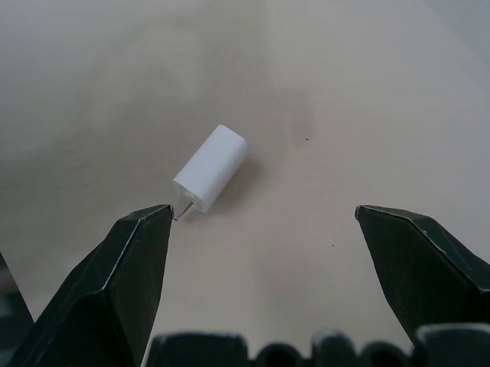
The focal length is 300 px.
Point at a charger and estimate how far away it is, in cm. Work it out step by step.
Pixel: (210, 167)
Edge pixels: (187, 162), (223, 189)
Size in pixels = √((223 − 187)² + (189 − 162)²) = 45 px
Physical size ≈ 2.7 cm
Depth = focal length × physical size ÷ size in pixels = 300 × 2.7 ÷ 45 = 18.0 cm
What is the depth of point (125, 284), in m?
0.063
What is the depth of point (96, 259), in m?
0.063
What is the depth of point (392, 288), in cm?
8.2
